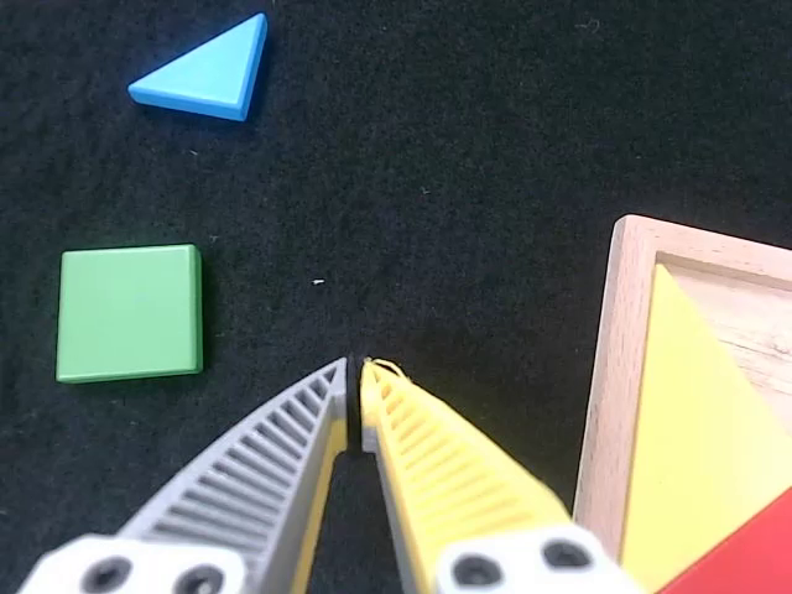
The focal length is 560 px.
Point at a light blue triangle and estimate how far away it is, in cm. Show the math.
Location: (204, 74)
Edge pixels: (194, 49), (234, 121)
Size in pixels = √((234 − 194)² + (121 − 49)²) = 82 px
True size ≈ 2.5 cm
Distance from the camera = focal length × true size ÷ size in pixels = 560 × 2.5 ÷ 82 = 17.1 cm
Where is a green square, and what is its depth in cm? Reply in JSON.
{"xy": [130, 313], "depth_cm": 15.1}
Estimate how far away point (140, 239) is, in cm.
16.5
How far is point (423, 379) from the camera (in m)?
0.16
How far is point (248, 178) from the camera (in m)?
0.17
